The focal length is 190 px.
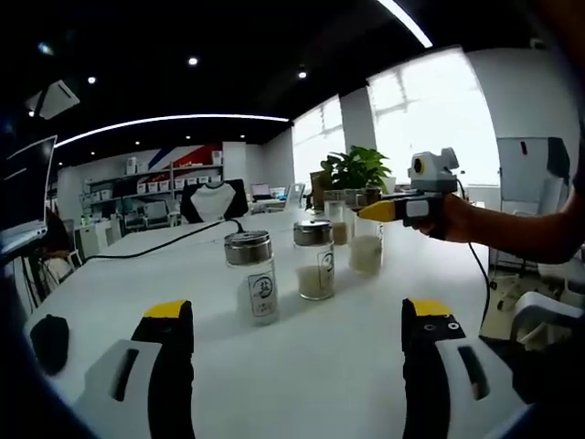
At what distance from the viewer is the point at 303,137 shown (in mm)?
4067

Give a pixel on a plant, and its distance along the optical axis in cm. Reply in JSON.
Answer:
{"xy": [356, 169], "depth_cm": 94.9}

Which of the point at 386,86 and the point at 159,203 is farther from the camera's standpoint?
the point at 159,203

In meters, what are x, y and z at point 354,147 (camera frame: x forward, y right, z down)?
(0.986, 0.307, -0.392)

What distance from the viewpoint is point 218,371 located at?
0.334 feet

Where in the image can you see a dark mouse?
[47, 338]

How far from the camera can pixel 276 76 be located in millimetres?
2676

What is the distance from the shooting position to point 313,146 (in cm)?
383.1

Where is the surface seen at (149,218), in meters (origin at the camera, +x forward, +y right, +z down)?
(3.396, -3.387, -0.005)

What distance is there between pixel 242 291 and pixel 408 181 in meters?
2.59

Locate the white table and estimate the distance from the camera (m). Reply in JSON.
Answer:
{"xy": [302, 366], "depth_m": 0.113}

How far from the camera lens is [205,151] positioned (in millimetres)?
4679

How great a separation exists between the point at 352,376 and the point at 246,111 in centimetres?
482.4

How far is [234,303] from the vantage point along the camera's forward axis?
0.686 ft

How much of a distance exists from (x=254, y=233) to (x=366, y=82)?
328.2cm

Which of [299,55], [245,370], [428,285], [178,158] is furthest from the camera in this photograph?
[178,158]

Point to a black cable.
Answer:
[154,249]

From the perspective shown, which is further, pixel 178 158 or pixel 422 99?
pixel 178 158

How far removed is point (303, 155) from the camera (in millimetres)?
4155

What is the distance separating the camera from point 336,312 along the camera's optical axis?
0.599 ft

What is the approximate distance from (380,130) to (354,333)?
291.7cm
